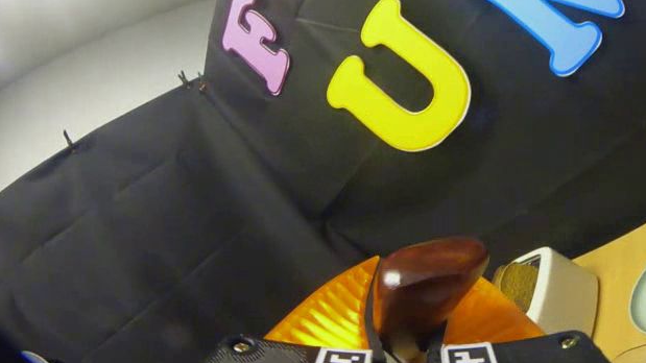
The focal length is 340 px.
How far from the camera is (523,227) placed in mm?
636

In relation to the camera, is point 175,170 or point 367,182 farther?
point 175,170

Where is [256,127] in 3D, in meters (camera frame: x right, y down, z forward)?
(-0.218, -0.186, 1.053)

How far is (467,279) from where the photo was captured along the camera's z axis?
0.08 metres

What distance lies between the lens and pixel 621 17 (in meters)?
0.28

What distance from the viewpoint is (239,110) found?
1.08 meters

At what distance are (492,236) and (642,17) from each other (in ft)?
2.01

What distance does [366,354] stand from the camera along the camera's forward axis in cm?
7.7

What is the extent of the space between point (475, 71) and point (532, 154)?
0.21 m

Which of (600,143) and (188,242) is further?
(188,242)

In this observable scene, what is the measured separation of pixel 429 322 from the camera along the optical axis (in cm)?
8.9

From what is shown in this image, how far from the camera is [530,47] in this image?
42.0cm

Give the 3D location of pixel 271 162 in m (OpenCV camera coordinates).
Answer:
(-0.163, -0.064, 1.054)

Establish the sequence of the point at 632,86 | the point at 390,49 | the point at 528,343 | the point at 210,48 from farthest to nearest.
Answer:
the point at 210,48 → the point at 390,49 → the point at 632,86 → the point at 528,343

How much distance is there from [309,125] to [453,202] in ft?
1.43

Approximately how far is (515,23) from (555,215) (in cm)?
44.6

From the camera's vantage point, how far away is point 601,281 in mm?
450

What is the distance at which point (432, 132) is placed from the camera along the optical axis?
65.2 cm

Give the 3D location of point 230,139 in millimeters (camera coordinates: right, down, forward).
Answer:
(-321, -149, 1111)

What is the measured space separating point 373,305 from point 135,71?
208.4 cm

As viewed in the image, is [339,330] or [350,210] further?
[350,210]

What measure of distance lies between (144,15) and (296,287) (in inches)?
88.36

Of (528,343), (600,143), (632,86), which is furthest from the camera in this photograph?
(600,143)
